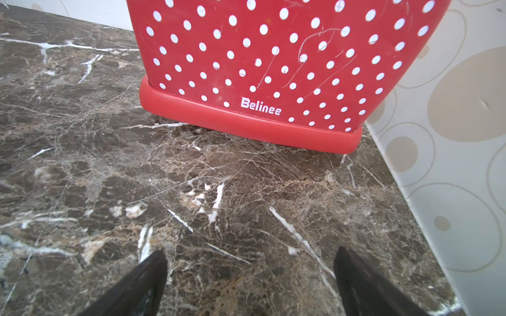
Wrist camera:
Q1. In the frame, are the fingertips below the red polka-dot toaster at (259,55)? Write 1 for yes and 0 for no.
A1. 1

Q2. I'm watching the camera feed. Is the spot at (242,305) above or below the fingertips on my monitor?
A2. below

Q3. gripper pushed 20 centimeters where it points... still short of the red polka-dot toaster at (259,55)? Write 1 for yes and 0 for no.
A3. 0

